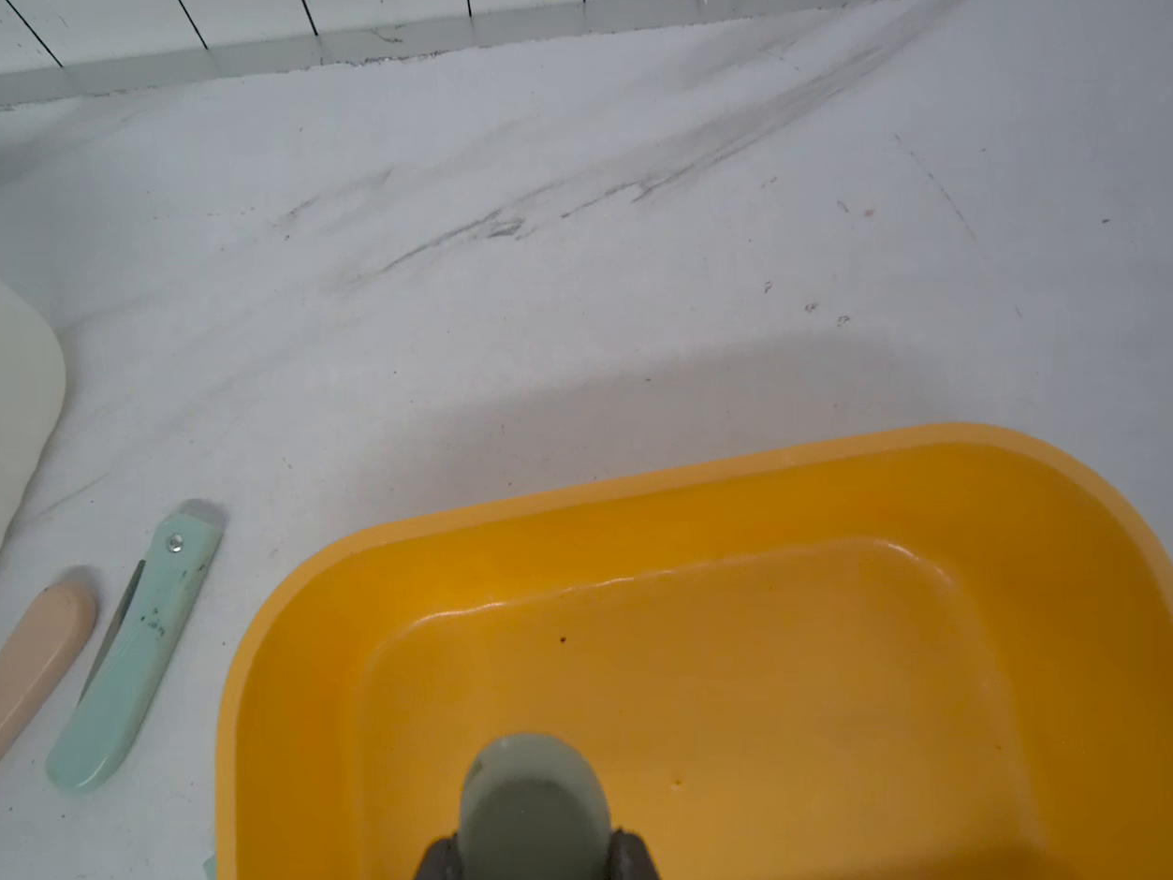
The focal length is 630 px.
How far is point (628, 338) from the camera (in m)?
0.247
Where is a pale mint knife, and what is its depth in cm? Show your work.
Pixel: (94, 745)
Edges: (105, 633), (167, 662)
Span in the image = sqrt((167 - 105)^2 + (662 - 633)^2) = 68 px
Real span ≈ 2.4 cm
Depth = focal length * real span / span in the image = 630 * 2.4 / 68 = 22.2 cm
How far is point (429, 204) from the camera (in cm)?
26.7
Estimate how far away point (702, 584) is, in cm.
21.7
